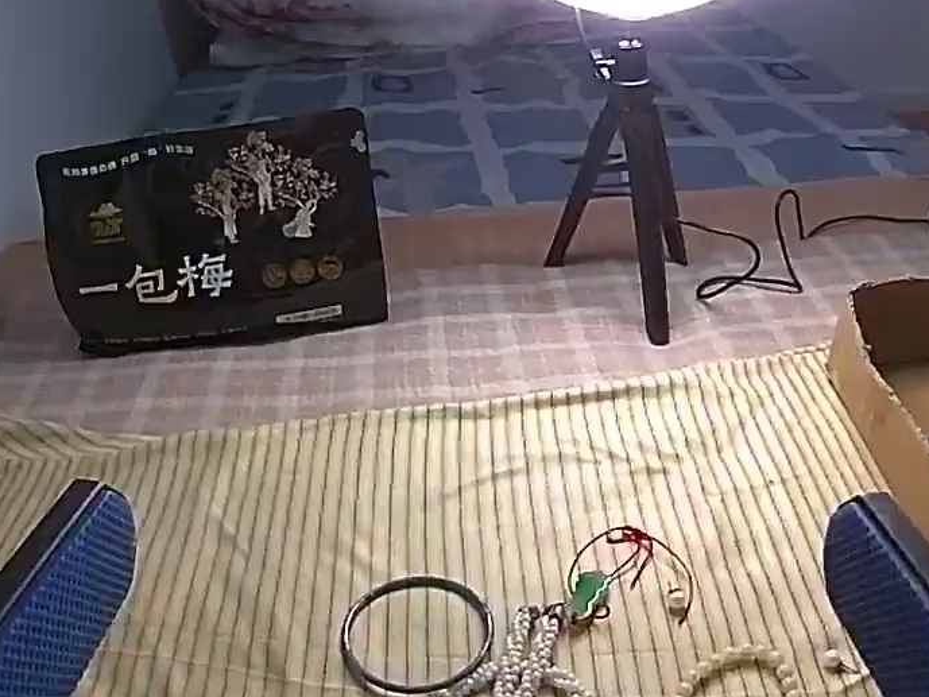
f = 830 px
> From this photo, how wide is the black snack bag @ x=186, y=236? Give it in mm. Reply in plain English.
It's about 146 mm across.
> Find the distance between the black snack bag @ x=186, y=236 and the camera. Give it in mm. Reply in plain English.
546 mm or so.
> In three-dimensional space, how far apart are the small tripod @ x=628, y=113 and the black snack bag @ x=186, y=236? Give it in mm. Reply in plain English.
Straight line: 312 mm.
